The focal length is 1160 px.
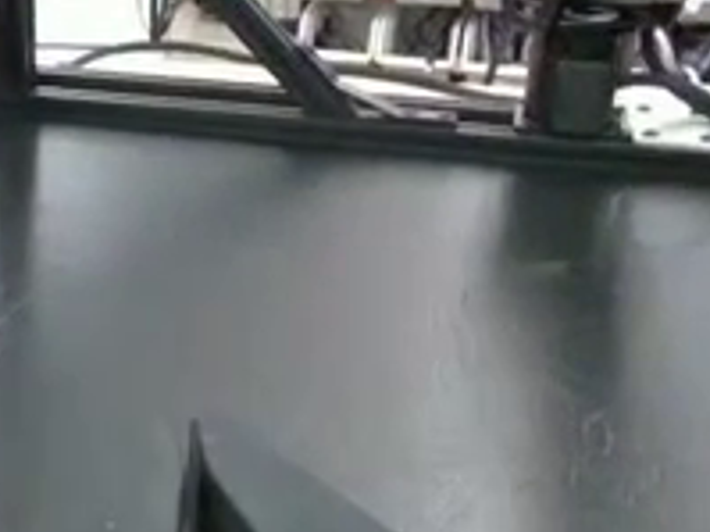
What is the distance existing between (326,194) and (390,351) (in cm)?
18.4

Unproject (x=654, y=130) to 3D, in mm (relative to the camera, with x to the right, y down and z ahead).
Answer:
(169, -80, 740)

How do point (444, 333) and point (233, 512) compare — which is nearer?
point (233, 512)

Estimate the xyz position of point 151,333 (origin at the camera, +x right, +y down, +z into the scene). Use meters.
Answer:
(-0.087, 0.029, 0.491)

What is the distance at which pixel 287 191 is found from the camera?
665mm

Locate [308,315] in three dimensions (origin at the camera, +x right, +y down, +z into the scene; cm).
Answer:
(-2.2, 2.2, 52.3)

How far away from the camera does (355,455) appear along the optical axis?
424mm

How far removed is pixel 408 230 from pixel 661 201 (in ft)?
0.50

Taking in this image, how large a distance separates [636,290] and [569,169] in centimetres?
16.5

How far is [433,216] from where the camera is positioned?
0.65 m

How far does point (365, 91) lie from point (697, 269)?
254 millimetres

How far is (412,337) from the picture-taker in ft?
1.68

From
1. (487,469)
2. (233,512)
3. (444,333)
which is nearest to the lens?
(233,512)

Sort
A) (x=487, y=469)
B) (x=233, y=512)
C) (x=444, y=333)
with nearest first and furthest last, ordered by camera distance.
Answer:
(x=233, y=512)
(x=487, y=469)
(x=444, y=333)

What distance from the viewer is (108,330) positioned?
49.0cm

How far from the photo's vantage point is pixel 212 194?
65.0 cm

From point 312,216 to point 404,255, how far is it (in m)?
0.07

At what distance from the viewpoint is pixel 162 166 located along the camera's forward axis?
68.9cm

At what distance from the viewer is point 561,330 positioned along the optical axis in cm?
53.2

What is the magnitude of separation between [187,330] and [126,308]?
0.03m

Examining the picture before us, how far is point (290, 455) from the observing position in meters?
0.42

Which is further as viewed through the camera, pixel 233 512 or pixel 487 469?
pixel 487 469
